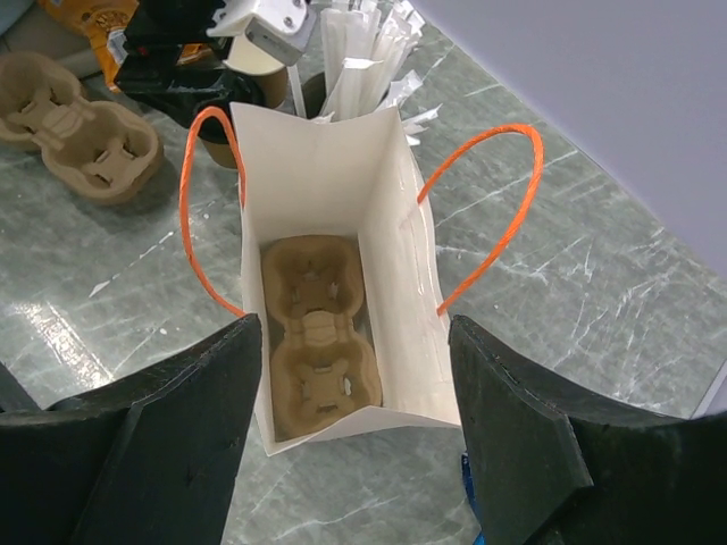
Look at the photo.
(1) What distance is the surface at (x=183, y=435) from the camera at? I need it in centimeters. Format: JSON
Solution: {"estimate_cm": 8.7}
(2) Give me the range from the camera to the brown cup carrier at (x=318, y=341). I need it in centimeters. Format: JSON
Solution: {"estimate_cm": 45.9}
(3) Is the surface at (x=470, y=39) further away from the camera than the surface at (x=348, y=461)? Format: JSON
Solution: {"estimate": true}
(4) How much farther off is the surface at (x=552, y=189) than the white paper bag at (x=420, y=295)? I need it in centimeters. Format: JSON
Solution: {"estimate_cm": 32.0}
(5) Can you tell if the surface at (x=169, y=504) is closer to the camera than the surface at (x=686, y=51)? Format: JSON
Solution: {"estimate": true}
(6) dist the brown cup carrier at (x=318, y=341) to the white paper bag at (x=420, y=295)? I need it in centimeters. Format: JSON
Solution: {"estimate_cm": 19.2}
